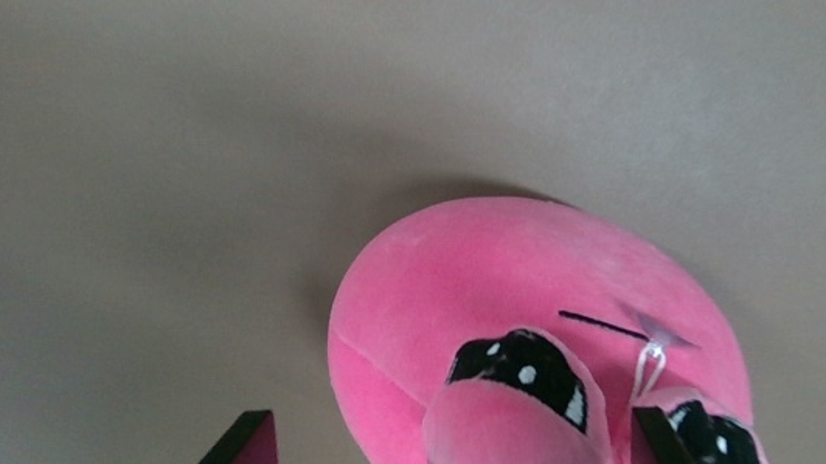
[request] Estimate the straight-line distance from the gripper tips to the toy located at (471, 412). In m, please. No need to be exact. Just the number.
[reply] 0.02
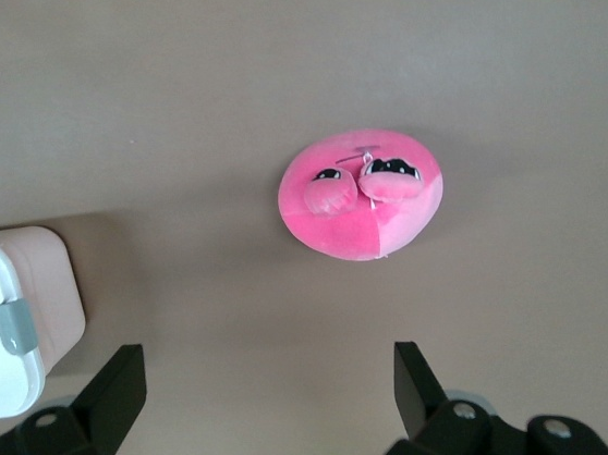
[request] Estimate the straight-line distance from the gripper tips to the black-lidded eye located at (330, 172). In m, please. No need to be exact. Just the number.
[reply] 0.26
